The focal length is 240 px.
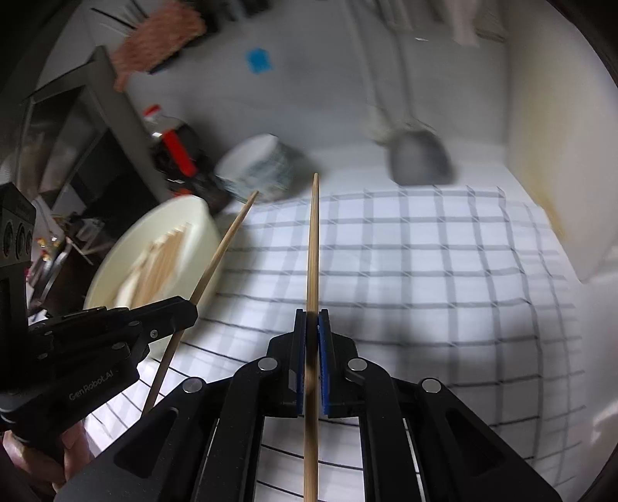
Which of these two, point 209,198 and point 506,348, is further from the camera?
point 209,198

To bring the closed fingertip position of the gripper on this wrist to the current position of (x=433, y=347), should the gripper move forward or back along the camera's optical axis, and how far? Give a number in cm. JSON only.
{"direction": "forward", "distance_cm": 5.7}

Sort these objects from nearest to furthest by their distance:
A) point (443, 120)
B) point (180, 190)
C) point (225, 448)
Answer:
point (225, 448), point (443, 120), point (180, 190)

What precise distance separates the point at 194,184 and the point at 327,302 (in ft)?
1.078

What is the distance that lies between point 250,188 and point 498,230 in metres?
0.360

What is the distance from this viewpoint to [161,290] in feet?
1.035

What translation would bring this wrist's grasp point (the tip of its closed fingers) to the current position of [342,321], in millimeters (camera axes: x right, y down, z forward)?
(30, 22, 103)

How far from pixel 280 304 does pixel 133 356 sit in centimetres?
19.1

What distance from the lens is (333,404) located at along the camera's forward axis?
0.221ft

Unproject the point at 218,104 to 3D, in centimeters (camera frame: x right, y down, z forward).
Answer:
(-17.5, -30.2, 35.1)

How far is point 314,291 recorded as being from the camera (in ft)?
0.454

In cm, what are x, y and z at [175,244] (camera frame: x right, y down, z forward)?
(-24.7, -3.4, 38.3)

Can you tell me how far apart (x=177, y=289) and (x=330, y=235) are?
7.82 inches

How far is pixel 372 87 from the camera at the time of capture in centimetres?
28.8

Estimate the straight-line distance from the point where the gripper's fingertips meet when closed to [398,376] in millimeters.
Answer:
111

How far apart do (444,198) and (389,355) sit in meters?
0.208

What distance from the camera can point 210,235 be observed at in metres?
0.295

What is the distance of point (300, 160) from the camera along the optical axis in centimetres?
42.3

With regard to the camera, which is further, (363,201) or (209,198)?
(209,198)

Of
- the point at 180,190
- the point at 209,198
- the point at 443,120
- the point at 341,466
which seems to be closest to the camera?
the point at 341,466

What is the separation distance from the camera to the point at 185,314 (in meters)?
0.140

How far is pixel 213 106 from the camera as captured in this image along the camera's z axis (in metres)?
0.355

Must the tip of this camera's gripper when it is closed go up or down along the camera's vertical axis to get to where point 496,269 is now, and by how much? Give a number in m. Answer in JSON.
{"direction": "up", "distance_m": 0.030}

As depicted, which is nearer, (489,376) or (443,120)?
(489,376)

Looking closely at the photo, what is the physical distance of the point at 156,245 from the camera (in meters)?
0.412

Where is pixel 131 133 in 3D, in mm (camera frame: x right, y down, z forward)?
(-398, -290, 356)

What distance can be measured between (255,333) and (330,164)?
0.325 metres
